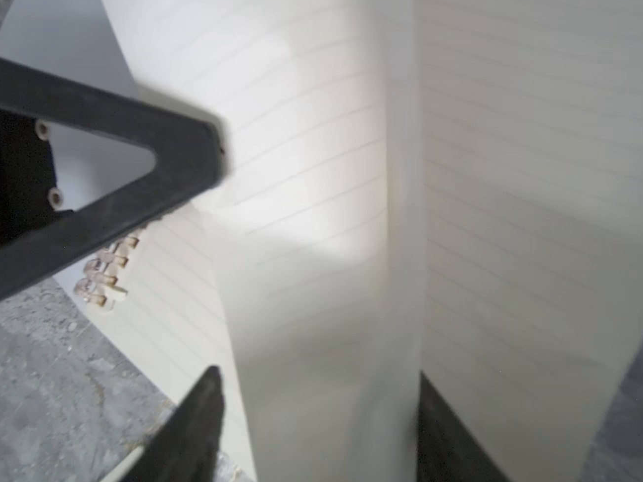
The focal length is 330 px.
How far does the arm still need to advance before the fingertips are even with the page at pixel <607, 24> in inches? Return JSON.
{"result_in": 2.7}

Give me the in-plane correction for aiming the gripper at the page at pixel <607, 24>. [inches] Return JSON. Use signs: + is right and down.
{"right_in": 4.1, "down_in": -3.4}

